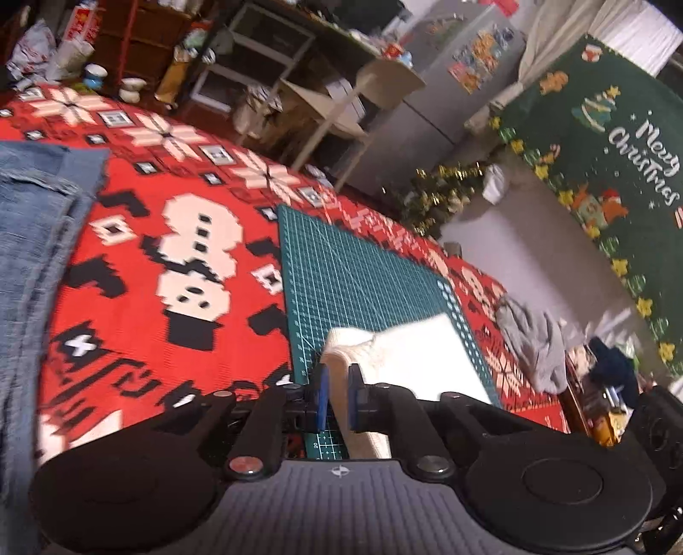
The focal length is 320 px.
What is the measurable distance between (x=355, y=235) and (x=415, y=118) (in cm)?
146.8

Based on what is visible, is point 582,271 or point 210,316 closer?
point 210,316

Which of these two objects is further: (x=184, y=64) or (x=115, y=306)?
(x=184, y=64)

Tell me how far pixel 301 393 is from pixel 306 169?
167.8 cm

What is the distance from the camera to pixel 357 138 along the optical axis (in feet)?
3.751

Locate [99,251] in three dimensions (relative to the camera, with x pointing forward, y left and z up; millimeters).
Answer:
(157, 154, 30)

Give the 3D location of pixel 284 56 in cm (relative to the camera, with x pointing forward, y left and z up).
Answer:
(136.5, 30.9, 133.4)

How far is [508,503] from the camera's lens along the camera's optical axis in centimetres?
4.4

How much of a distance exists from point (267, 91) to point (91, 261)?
1.703 metres

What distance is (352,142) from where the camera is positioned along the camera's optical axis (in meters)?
1.572

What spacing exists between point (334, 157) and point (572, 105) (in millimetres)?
1305

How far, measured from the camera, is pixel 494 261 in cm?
143.0

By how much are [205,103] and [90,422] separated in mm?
1858

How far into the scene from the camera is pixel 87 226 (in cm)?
15.9

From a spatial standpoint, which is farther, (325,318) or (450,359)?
(325,318)

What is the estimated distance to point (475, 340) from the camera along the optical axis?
425 millimetres

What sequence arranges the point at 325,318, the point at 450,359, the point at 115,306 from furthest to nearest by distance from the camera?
the point at 325,318
the point at 450,359
the point at 115,306

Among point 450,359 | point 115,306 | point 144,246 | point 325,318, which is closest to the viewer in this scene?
point 115,306

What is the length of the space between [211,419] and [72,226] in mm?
154

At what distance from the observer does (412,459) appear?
0.062m

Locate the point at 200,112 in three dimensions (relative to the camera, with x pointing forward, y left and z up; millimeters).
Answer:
(1349, 740, 976)

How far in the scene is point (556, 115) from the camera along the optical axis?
103.2 cm

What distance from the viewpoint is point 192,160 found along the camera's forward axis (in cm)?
27.2
